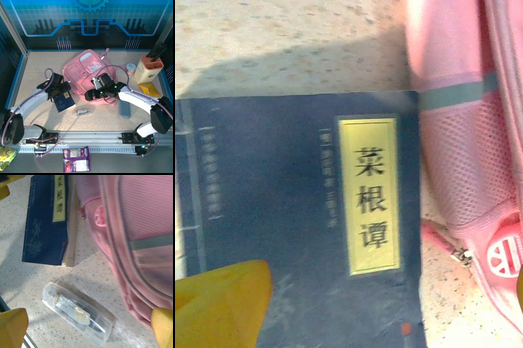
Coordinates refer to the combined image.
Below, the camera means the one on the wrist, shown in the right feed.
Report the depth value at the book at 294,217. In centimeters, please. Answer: 15.8 centimetres.
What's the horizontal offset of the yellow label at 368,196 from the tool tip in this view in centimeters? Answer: Left: 1.5 centimetres.
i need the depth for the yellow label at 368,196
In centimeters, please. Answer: 16.4 centimetres.
